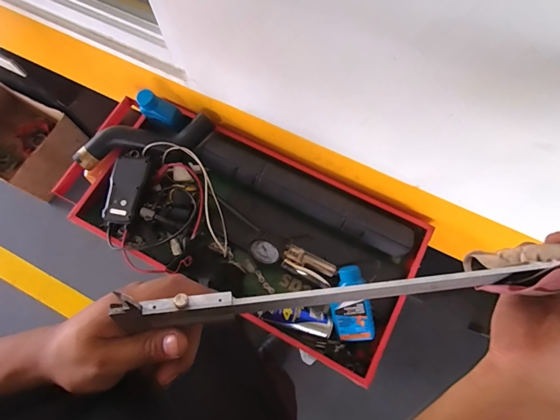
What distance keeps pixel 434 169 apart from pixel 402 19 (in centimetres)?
24.2

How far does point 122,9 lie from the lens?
0.71m

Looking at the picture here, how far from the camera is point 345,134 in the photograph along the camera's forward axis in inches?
25.84

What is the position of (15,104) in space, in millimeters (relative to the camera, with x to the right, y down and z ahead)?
(-1172, -467, 1531)

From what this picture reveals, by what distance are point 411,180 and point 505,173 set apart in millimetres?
144

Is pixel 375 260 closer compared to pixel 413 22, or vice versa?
pixel 413 22

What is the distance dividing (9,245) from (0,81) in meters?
0.75

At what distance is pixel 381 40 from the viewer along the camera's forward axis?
53.4cm

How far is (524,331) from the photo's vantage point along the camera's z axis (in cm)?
27.8

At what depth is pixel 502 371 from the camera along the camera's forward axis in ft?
0.92

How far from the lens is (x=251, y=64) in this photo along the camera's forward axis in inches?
24.67

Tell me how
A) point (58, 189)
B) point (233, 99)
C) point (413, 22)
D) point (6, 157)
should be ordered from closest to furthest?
point (413, 22) < point (233, 99) < point (58, 189) < point (6, 157)

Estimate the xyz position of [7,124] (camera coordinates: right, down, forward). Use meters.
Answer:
(-1.221, -0.383, 1.546)

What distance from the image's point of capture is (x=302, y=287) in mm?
759

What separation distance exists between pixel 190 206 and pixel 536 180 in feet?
2.04

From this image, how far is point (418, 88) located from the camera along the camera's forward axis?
0.56 metres

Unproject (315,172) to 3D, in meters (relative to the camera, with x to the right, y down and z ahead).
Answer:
(0.075, -0.081, 0.769)

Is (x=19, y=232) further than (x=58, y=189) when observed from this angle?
Yes

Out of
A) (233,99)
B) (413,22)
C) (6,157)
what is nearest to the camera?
(413,22)

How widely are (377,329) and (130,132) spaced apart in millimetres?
670

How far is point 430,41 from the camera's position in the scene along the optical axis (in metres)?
0.52

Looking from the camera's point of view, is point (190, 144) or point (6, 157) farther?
point (6, 157)

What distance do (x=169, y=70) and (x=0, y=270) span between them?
1.57 m
